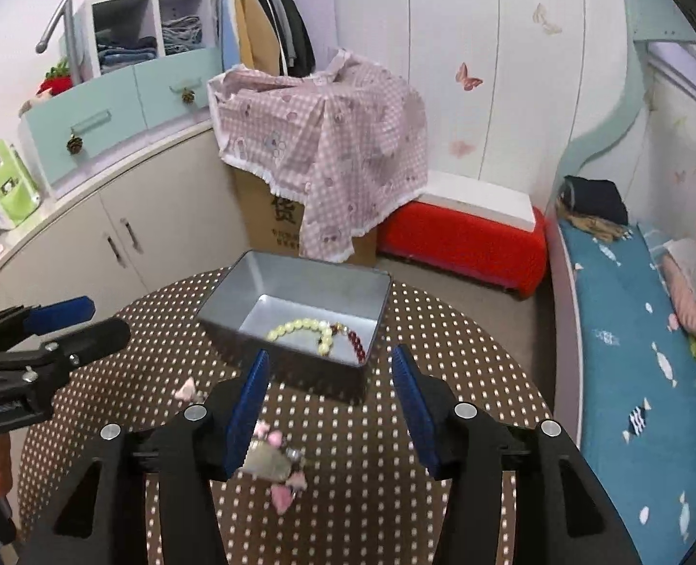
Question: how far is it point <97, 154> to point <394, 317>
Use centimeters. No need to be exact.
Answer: 93cm

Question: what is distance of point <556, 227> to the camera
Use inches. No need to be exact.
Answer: 41in

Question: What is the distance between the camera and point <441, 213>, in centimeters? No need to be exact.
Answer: 118cm

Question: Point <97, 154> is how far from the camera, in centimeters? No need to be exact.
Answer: 59cm

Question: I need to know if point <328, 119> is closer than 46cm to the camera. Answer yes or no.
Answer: no

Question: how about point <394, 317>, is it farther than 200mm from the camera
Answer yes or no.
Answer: yes

